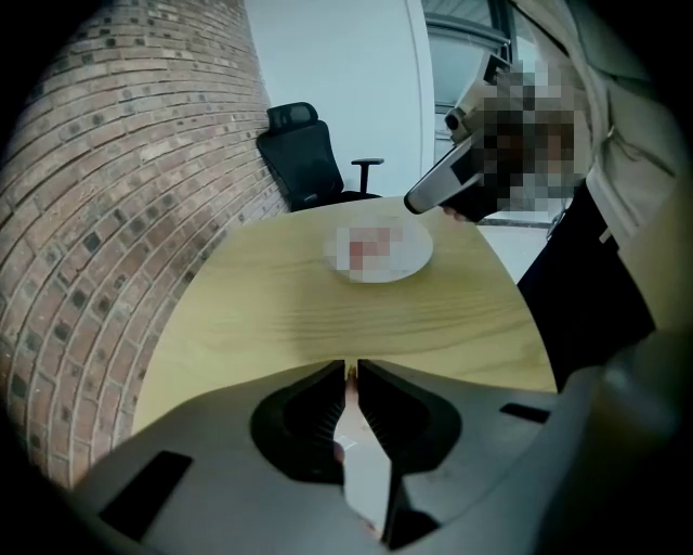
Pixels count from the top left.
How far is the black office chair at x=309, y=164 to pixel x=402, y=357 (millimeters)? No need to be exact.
1217
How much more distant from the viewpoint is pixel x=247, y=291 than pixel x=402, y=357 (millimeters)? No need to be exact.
99
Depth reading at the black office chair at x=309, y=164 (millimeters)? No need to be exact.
948
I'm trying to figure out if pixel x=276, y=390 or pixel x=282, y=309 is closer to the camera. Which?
pixel x=276, y=390
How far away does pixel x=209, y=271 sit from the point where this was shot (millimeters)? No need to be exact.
312
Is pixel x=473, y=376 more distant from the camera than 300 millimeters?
No
